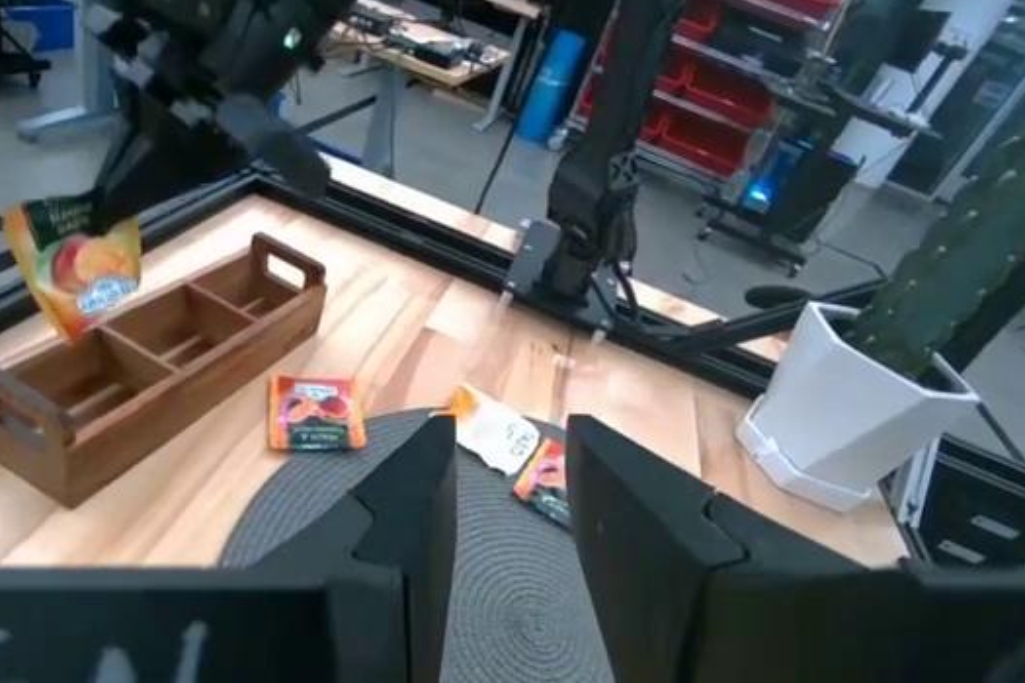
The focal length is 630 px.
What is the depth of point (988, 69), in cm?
396.0
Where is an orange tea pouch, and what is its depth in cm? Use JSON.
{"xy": [315, 402], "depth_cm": 46.6}
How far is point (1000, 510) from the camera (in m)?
0.66
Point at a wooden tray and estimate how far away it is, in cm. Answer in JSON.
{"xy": [71, 436], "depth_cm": 32.3}
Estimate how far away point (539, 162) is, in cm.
407.5
